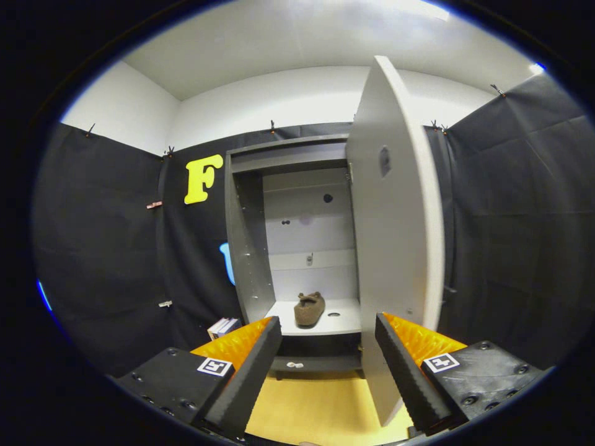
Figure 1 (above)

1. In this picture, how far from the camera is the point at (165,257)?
98.7 cm
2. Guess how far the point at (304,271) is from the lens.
80.6 cm
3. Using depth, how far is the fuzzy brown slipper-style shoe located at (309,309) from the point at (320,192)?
50.7 cm
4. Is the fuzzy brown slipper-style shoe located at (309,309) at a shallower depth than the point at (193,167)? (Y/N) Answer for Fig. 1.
Y
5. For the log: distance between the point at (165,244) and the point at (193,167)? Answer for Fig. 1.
52.6 cm
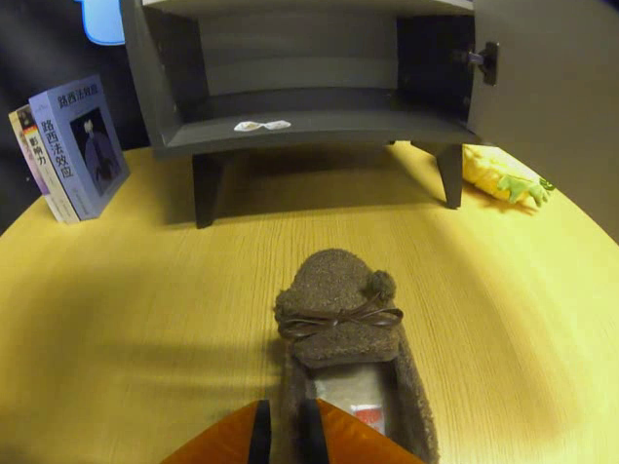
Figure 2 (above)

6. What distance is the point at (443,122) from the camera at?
35.1 cm
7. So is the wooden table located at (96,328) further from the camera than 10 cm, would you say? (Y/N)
Y
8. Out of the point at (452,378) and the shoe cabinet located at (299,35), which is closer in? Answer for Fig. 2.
The point at (452,378)
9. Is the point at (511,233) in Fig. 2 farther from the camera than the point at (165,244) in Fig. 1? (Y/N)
N
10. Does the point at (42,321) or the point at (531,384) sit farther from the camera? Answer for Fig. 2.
The point at (42,321)
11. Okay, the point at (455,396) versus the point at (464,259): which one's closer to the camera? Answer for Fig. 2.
The point at (455,396)
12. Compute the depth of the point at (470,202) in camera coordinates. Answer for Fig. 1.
80.0 cm
